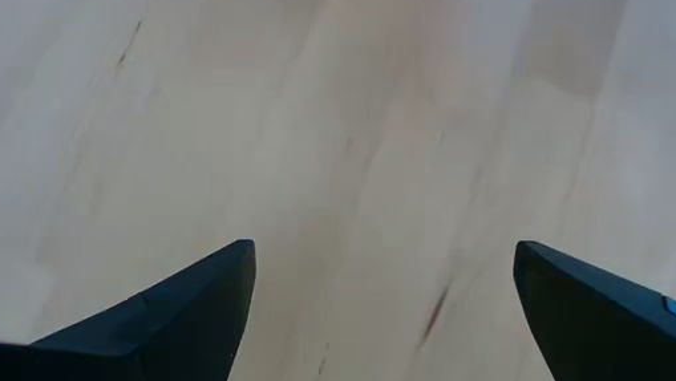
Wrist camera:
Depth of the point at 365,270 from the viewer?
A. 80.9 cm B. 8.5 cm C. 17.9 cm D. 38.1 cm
C
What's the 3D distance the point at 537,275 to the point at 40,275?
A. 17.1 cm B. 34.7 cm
A
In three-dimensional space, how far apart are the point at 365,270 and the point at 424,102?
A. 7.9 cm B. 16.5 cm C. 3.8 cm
A
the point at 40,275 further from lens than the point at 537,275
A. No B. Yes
B
